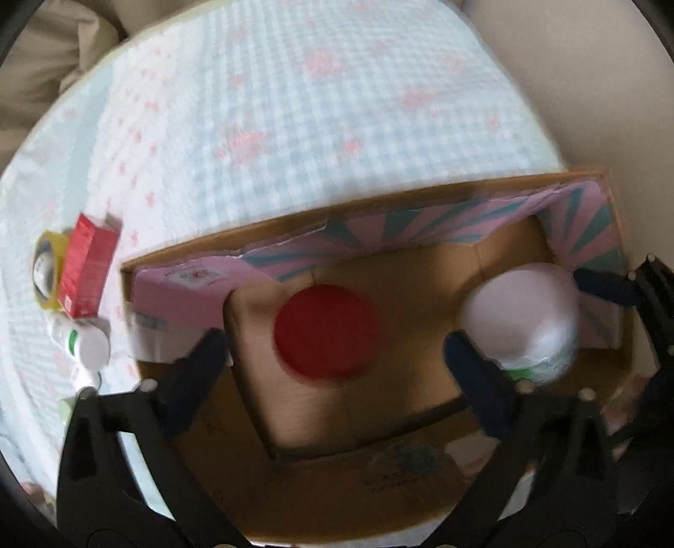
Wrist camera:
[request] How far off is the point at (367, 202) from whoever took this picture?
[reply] Around 9.5 cm
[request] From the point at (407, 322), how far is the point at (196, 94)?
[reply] Around 31.2 cm
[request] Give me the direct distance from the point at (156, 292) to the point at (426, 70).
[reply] Around 32.0 cm
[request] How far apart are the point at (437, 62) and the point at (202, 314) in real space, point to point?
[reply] Around 34.6 cm
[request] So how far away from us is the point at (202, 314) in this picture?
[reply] Around 15.7 cm
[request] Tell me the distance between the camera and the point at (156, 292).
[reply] Around 12.2 cm
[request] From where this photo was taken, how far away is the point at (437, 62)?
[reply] Around 22.2 cm
